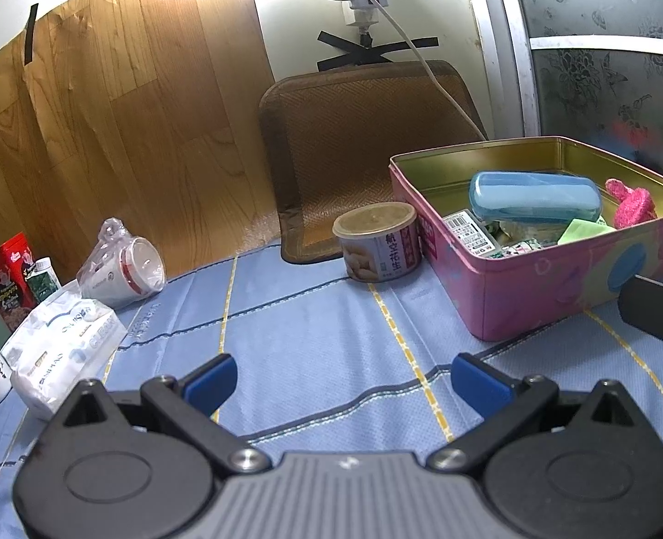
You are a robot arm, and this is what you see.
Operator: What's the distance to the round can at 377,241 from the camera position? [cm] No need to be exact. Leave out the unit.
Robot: 31
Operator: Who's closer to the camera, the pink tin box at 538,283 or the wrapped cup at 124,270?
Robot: pink tin box
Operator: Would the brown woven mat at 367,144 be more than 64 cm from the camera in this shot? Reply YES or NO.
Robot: NO.
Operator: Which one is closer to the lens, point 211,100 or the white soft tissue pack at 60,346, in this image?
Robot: white soft tissue pack at 60,346
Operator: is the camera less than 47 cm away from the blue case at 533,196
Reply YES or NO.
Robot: YES.
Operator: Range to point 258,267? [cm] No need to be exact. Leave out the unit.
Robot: 43
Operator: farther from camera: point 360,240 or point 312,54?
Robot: point 312,54
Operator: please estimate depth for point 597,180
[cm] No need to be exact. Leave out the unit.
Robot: 36
